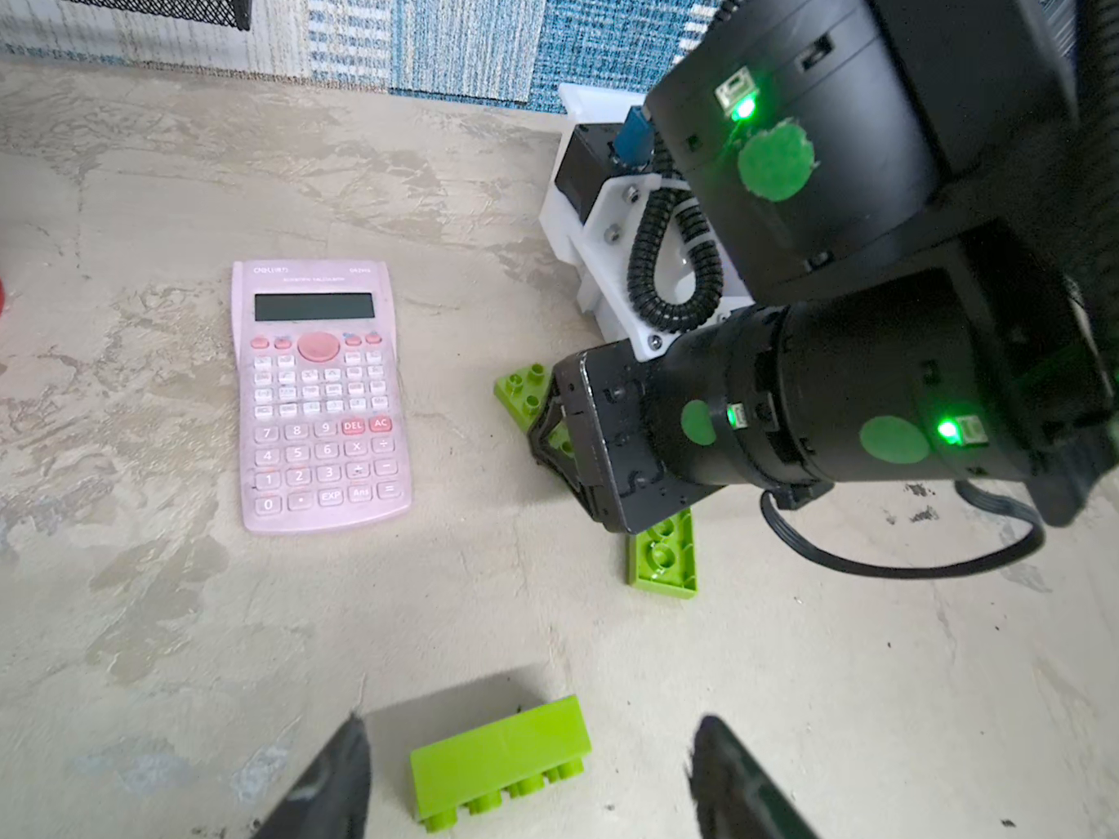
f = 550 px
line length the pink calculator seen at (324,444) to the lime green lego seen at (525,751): 15.3 centimeters.
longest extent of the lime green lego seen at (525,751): 6.2 centimeters.
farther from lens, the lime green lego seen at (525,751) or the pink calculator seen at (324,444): The pink calculator.
